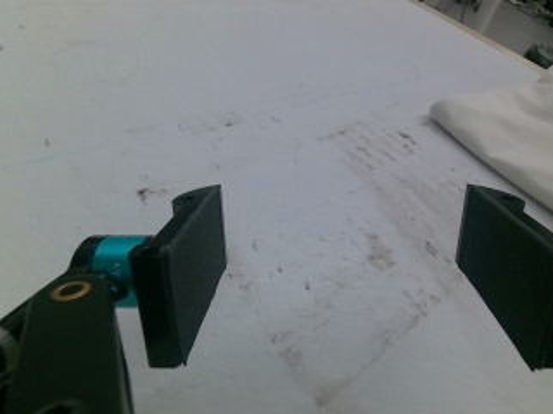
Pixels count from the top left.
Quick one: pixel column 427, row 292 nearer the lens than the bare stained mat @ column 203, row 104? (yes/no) yes
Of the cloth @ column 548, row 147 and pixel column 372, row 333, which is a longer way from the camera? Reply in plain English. Between the cloth @ column 548, row 147 and pixel column 372, row 333, the object deeper in the scene is the cloth @ column 548, row 147.
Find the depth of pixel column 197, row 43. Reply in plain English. Pixel column 197, row 43 has a depth from the camera of 12.0 in.
